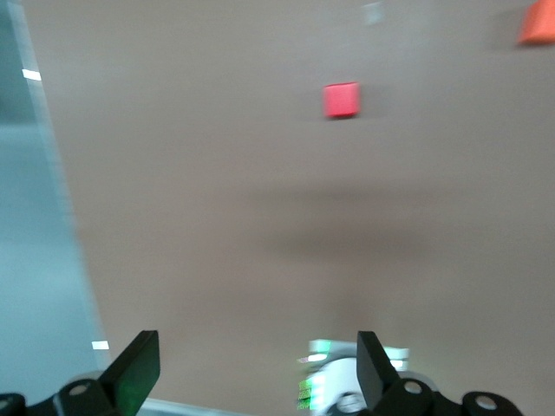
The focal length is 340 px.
Q: Teleop here, how wide is the red block located at 342,97 so I can set the jaws?
A: 60 millimeters.
Q: How much distance separates the camera from the red block located at 342,97?
A: 557 millimeters.
